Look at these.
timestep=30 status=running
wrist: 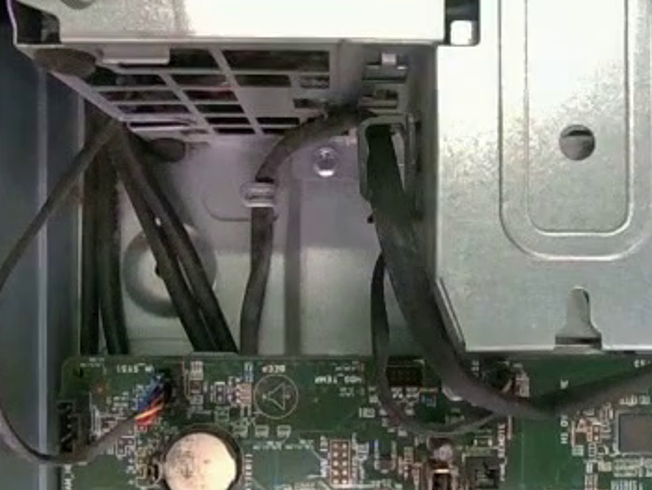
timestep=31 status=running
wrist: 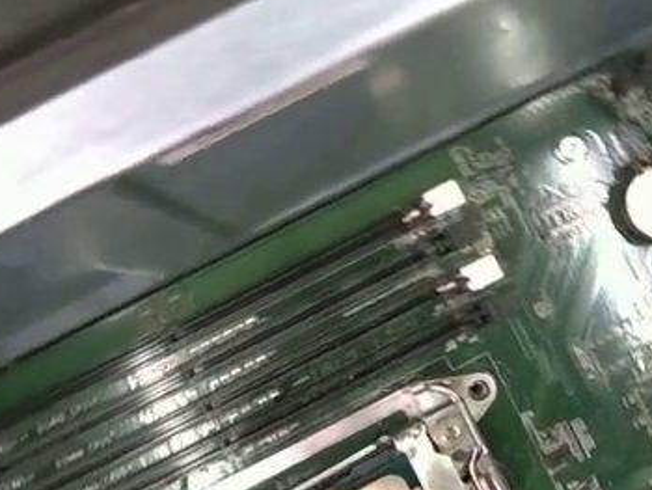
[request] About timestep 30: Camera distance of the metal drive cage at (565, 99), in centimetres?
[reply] 12.6
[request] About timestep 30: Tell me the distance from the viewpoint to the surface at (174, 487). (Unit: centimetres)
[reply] 20.0
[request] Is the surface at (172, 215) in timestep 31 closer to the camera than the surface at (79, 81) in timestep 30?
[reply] yes
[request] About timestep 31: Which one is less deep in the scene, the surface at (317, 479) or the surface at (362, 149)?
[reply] surface at (362, 149)
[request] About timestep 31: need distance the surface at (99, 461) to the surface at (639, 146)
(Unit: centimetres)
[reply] 17.0
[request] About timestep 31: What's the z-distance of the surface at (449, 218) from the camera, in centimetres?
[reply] 19.0
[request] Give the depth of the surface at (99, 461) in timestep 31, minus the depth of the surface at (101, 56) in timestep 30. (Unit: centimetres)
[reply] 5.8
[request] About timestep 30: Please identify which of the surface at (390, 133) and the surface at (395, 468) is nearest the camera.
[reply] surface at (390, 133)
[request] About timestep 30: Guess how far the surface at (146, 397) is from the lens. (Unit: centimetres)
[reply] 19.0
